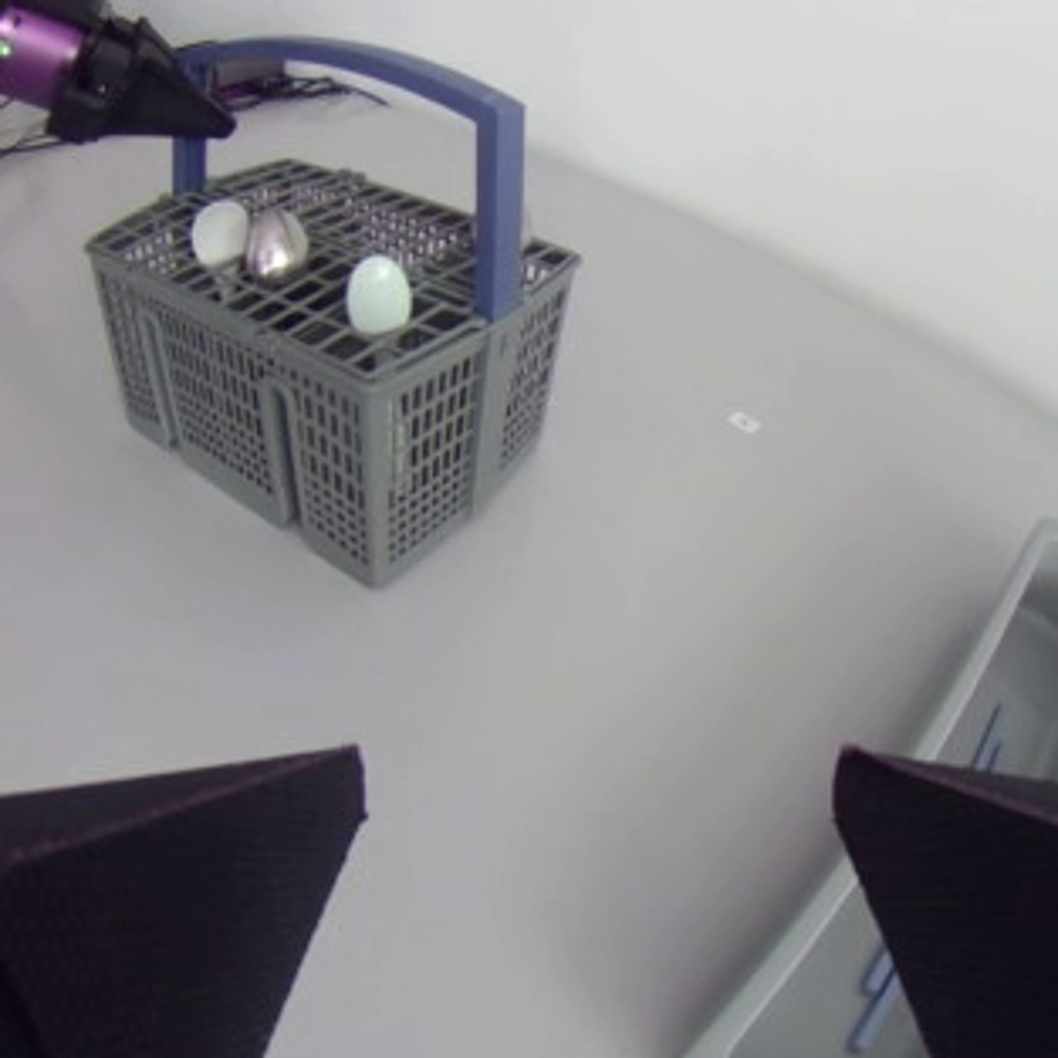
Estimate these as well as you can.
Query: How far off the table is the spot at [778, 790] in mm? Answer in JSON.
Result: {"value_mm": 0}
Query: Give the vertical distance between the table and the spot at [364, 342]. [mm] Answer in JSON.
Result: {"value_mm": 120}
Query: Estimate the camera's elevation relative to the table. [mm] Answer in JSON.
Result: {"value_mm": 280}
